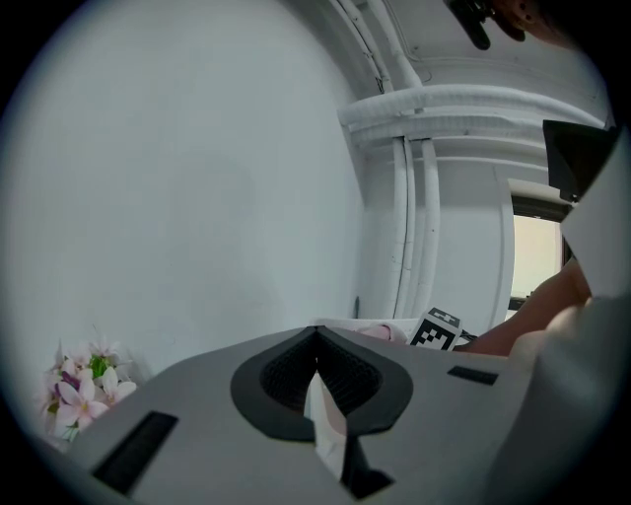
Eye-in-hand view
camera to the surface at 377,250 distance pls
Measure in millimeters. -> The camera is 1122mm from the surface at 377,250.
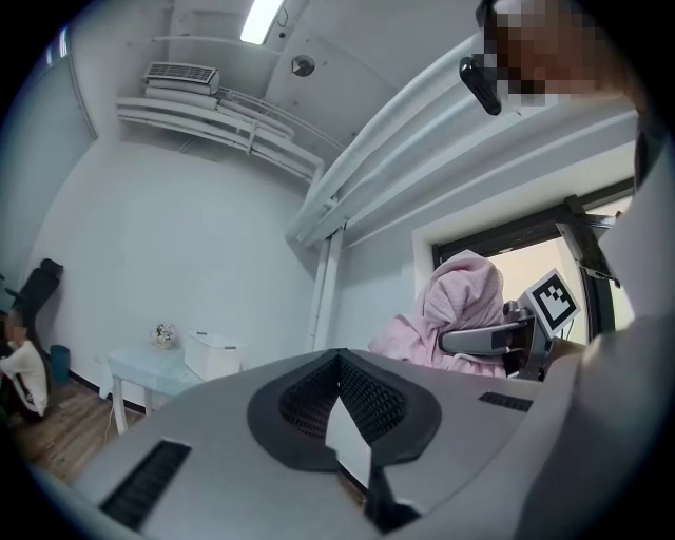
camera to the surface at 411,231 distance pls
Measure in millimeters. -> The camera is 910mm from the surface at 411,231.
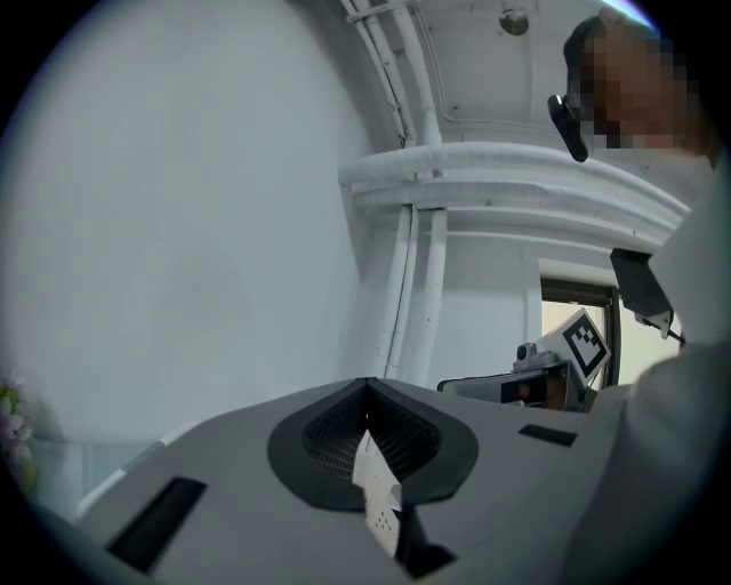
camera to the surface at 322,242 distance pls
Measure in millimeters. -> The camera is 784mm from the surface at 322,242.
